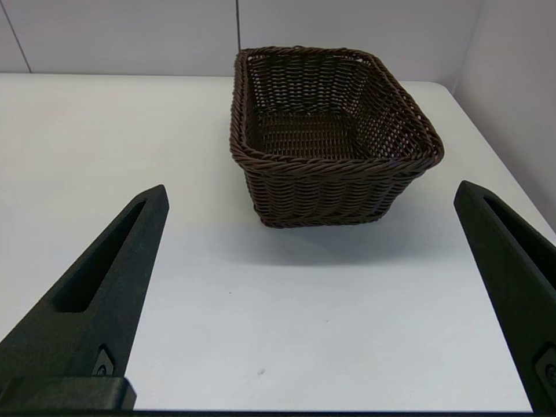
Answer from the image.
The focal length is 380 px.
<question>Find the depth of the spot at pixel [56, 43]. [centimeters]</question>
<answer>Its depth is about 68.0 cm.</answer>
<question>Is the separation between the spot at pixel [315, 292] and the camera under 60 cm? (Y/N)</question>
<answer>Y</answer>
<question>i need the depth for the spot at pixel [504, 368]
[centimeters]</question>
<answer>That's 27.6 cm.</answer>
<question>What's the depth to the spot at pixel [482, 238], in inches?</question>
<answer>Roughly 4.2 in.</answer>
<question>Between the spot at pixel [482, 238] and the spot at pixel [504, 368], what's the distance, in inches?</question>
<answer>Around 9.0 in.</answer>
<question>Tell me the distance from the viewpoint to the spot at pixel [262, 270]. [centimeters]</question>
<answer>The camera is 34.8 cm from the spot at pixel [262, 270].</answer>
